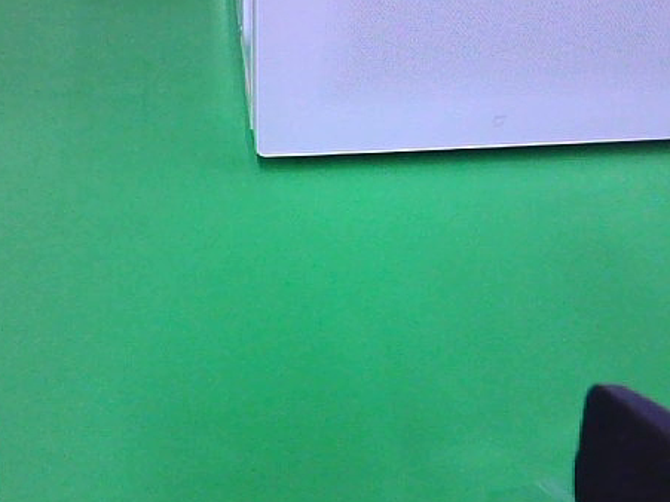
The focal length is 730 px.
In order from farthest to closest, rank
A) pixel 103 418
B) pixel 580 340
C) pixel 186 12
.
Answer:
1. pixel 186 12
2. pixel 580 340
3. pixel 103 418

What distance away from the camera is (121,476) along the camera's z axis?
37.4 cm

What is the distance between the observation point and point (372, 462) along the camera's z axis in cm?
39.0

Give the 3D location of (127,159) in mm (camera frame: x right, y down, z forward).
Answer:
(-157, -69, 546)

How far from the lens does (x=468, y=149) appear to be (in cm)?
57.5

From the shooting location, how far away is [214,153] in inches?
21.86

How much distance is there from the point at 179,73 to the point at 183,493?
0.382 metres

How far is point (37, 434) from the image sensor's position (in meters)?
0.387

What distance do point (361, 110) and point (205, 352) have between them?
0.676 ft

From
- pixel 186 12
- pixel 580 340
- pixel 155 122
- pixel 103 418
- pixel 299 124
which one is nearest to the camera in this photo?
pixel 103 418

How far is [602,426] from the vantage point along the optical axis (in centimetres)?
11.7

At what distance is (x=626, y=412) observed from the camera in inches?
4.35

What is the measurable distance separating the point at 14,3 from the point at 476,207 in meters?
0.483

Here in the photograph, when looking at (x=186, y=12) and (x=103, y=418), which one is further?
(x=186, y=12)

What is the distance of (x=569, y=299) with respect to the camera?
0.478 metres

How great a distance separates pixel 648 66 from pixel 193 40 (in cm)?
37.5

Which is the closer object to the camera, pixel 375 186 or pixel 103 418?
pixel 103 418

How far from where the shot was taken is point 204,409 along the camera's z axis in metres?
0.404

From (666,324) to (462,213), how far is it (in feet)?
0.478

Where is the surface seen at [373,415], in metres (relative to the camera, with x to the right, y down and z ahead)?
(0.021, 0.091, 0.409)

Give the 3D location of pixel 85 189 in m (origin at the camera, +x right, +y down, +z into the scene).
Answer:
(-0.180, -0.045, 0.520)

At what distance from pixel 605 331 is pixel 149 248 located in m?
0.294
